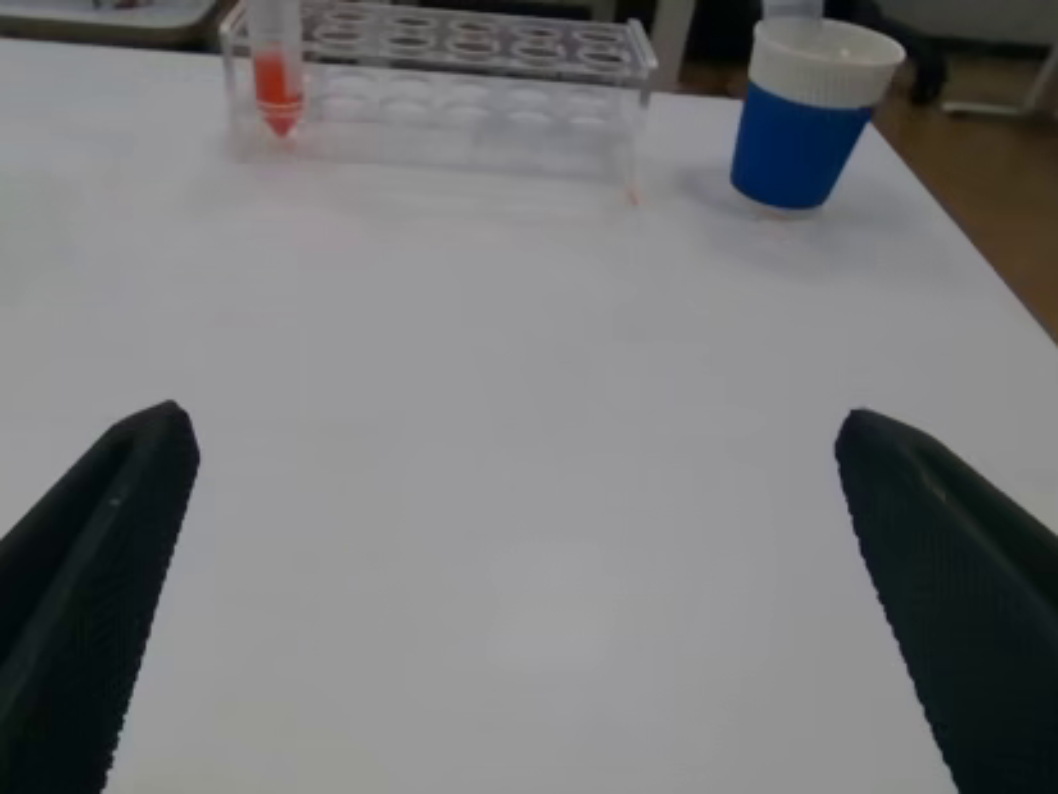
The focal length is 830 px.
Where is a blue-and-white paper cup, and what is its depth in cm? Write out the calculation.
Position in the image: (823, 62)
Edge pixels: (745, 103), (864, 124)
Span in pixels = sqrt((864 - 745)^2 + (124 - 103)^2) = 121 px
Real span ≈ 6.3 cm
Depth = focal length * real span / span in pixels = 830 * 6.3 / 121 = 43.2 cm
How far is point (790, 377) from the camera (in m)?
0.378
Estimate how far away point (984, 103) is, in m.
2.811
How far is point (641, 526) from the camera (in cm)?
30.7
